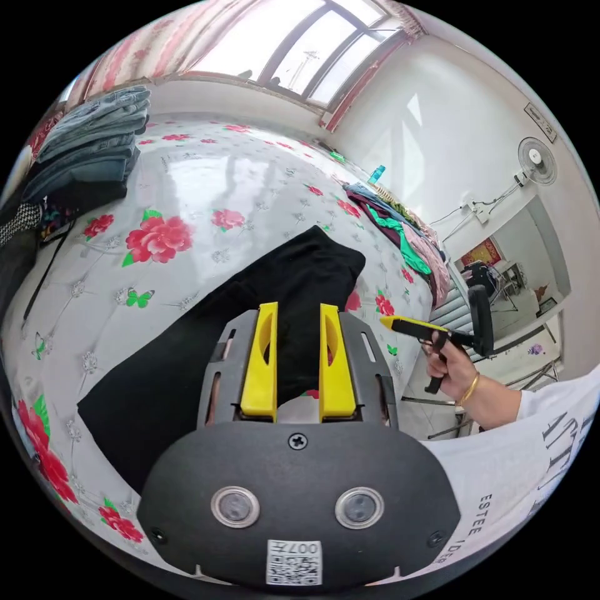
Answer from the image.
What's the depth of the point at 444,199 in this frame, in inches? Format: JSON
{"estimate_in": 46.7}
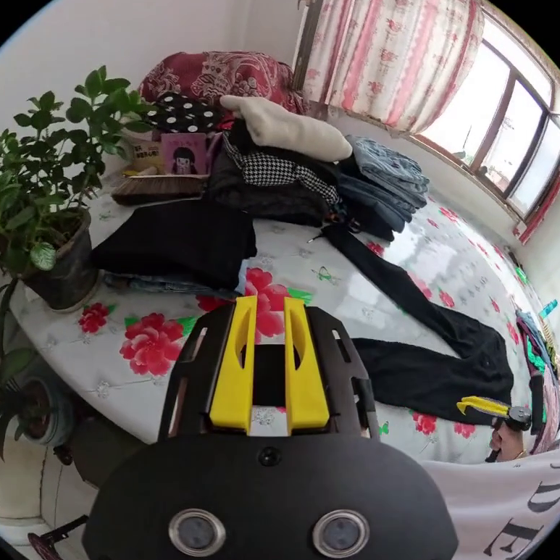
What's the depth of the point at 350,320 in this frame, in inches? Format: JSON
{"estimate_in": 17.8}
